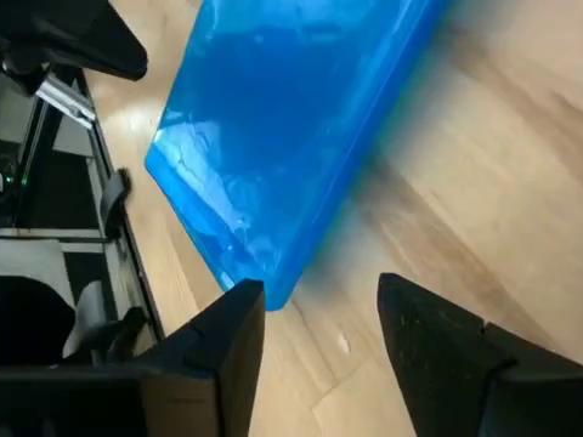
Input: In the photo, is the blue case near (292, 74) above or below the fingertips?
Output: The blue case near (292, 74) appears above the fingertips in the photo.
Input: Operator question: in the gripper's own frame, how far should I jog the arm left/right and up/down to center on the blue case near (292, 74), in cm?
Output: Shift 0.8 cm left and 5.5 cm up.
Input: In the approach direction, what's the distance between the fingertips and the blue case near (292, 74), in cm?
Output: 7.8 cm more.
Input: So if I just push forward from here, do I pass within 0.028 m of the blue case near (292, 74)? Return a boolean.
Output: false
